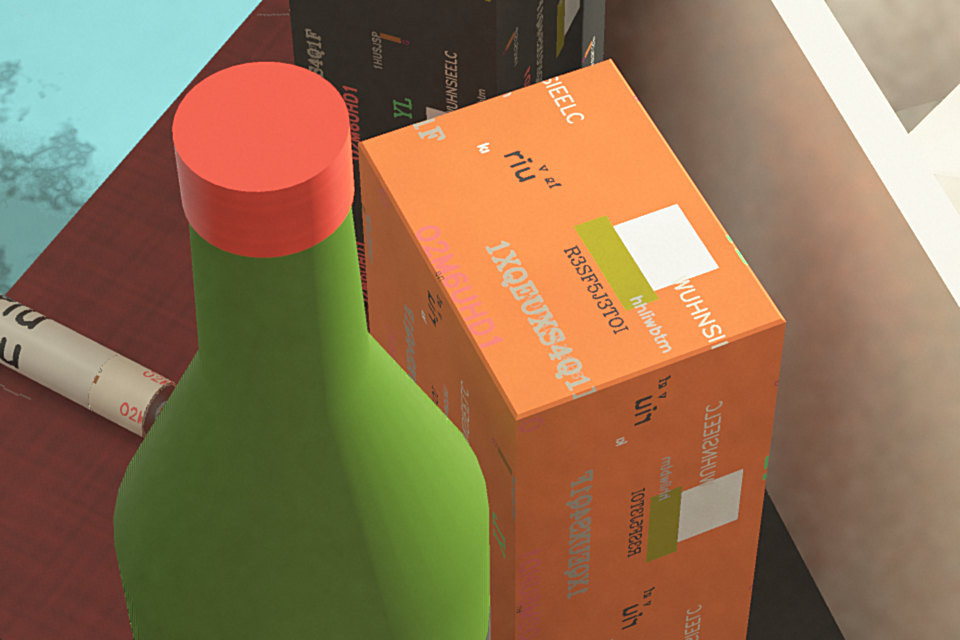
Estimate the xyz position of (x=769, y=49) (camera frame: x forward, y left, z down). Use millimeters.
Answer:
(676, -72, -67)

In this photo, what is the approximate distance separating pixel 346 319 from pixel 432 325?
0.147 m

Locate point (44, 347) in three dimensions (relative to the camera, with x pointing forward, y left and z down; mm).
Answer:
(797, 128, 8)

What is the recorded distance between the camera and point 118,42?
1983 millimetres

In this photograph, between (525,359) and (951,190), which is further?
(951,190)

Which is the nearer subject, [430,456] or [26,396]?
[430,456]

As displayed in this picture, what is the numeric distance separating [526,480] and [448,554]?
0.267 feet

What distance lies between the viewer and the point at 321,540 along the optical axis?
514mm

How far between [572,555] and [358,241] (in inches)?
7.29

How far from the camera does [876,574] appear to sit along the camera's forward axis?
0.709 m

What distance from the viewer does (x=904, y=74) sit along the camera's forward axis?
33.71 inches

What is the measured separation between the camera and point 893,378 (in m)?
0.657

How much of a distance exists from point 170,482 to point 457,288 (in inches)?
4.52

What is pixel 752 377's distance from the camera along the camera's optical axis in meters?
0.621

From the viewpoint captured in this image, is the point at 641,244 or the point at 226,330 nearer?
the point at 226,330

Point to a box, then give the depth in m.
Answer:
(581,355), 0.604 m

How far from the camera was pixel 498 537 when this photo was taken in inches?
25.37

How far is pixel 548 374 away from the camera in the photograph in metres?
0.600
